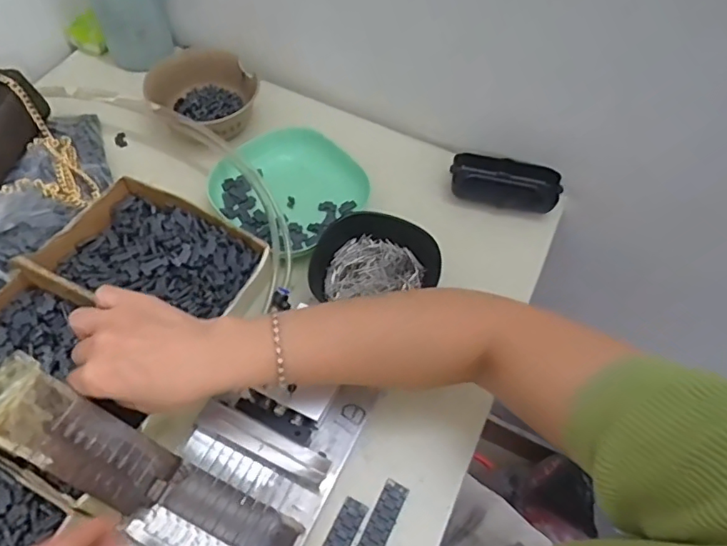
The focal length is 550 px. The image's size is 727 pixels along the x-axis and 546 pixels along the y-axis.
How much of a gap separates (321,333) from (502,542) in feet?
1.074

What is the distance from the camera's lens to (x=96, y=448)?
373 mm

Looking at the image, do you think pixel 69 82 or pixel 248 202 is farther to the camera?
pixel 69 82

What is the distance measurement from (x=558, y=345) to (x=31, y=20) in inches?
24.45

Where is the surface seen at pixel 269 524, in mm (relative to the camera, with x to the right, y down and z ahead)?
(-66, 176, 387)

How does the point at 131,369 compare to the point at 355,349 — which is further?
the point at 355,349

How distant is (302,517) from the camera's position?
401 millimetres

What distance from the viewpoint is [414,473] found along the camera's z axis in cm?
42.7

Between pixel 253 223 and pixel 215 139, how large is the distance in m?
0.086

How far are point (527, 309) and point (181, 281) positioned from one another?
28.8 centimetres

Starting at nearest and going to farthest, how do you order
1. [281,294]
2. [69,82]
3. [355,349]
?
[355,349] → [281,294] → [69,82]

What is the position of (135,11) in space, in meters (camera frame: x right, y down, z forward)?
(-0.243, -0.278, 0.588)

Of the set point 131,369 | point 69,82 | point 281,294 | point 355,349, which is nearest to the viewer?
point 131,369

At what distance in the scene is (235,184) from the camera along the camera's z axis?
549 millimetres

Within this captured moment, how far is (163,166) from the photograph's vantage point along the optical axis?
0.574 m

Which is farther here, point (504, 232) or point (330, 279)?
point (504, 232)

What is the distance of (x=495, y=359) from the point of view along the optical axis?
363 millimetres

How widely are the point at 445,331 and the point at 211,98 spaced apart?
393mm

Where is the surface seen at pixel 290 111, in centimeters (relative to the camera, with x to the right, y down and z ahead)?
(-7.9, -17.4, 59.8)

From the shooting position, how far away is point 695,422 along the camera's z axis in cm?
26.9

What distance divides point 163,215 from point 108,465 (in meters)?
0.228

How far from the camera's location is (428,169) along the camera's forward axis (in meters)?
0.563

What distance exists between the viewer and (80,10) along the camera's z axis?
2.056ft
